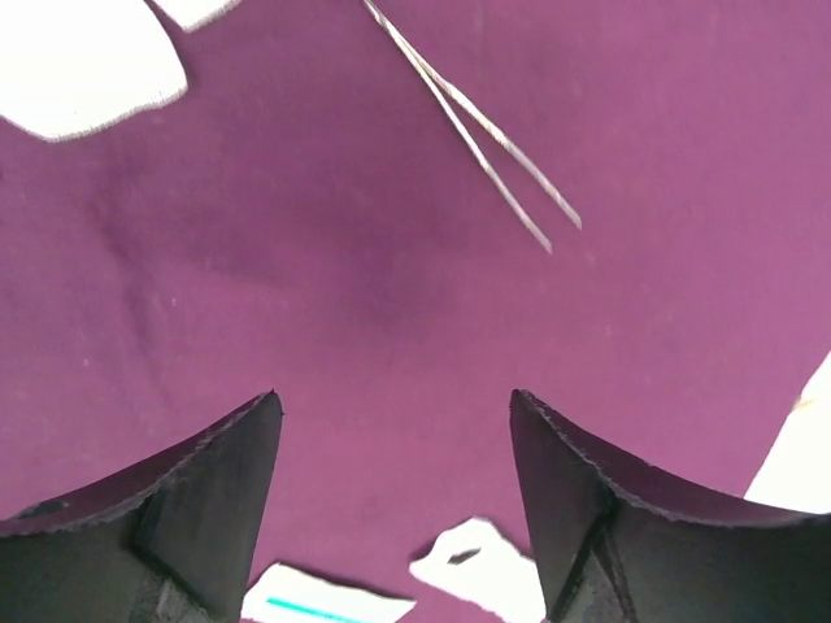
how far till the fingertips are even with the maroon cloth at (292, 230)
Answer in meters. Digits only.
0.055
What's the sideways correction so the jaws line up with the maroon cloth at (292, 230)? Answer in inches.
1.4 to the left
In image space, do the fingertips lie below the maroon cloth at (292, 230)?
yes
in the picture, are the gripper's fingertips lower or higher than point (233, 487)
higher
